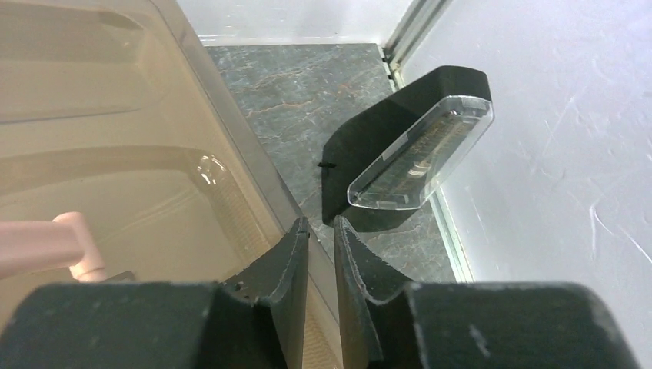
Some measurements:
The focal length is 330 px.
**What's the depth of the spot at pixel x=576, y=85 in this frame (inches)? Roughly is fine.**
11 inches

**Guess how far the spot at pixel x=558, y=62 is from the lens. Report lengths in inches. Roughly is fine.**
11 inches

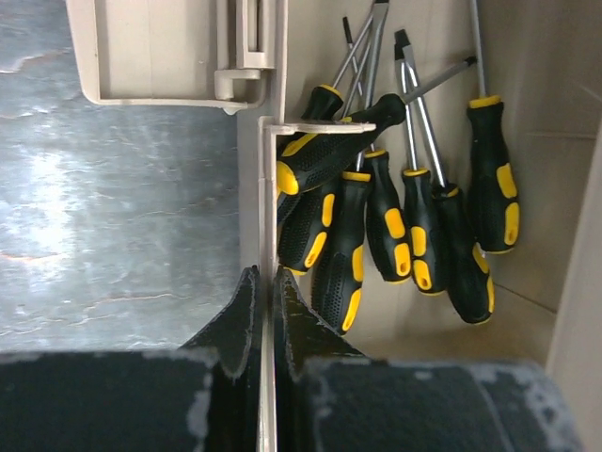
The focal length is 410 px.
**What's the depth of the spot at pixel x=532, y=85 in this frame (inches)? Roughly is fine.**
9 inches

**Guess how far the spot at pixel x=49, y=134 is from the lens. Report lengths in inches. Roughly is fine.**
8 inches

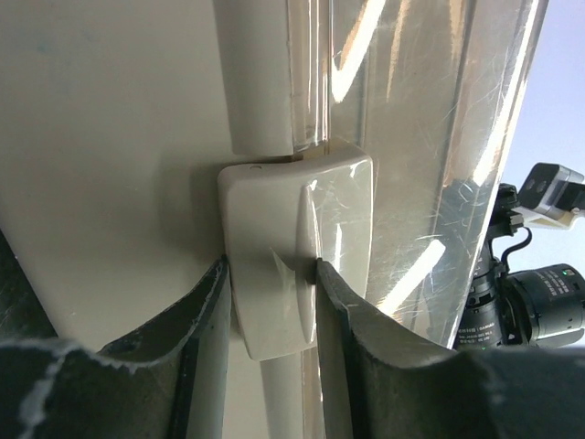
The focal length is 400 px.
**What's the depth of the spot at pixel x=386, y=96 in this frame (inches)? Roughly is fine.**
6 inches

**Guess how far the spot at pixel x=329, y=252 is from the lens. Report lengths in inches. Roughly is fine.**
6 inches

